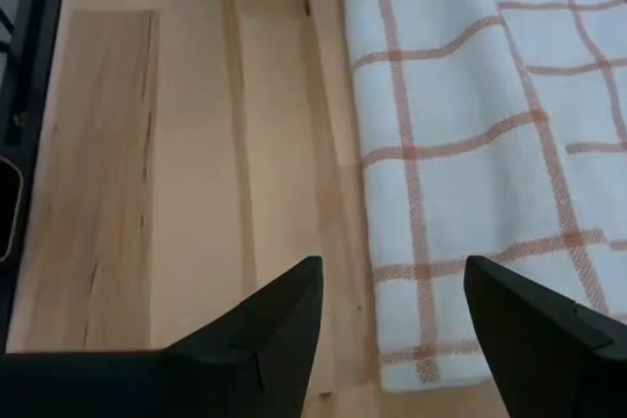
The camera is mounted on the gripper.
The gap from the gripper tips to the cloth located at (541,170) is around 10.7 centimeters.
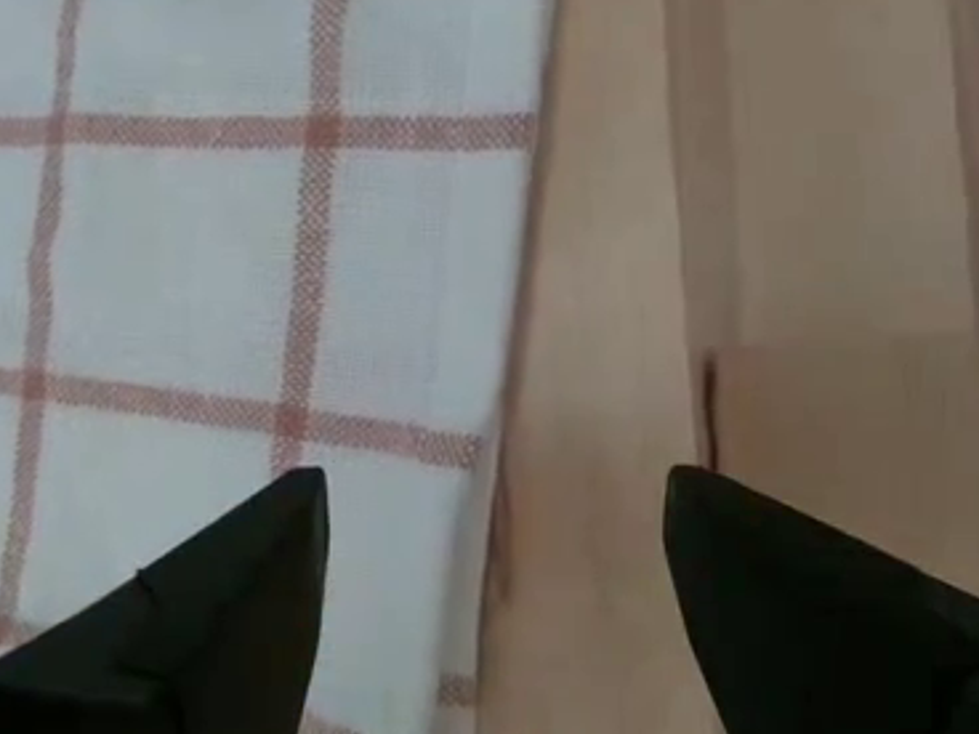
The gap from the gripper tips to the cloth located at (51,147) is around 15.8 centimeters.
